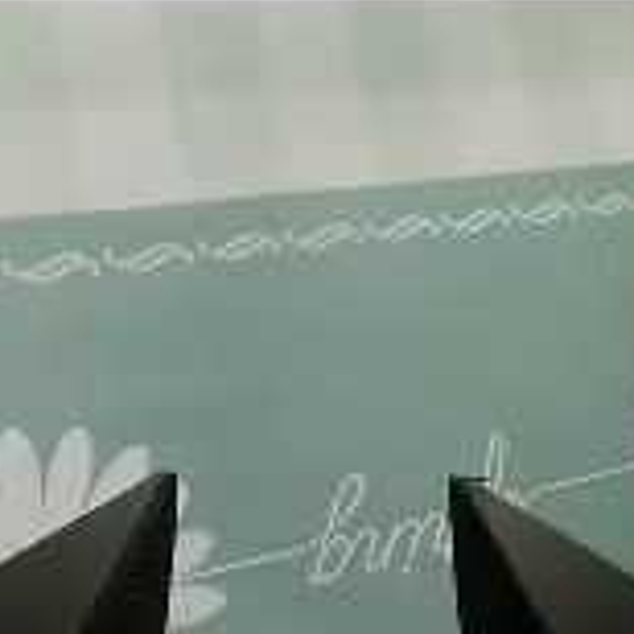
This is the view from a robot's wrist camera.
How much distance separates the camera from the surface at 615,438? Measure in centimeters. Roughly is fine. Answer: 42cm
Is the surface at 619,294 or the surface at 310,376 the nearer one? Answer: The surface at 310,376
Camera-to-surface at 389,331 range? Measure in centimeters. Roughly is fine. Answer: 39cm
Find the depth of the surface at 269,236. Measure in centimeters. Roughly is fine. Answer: 38cm
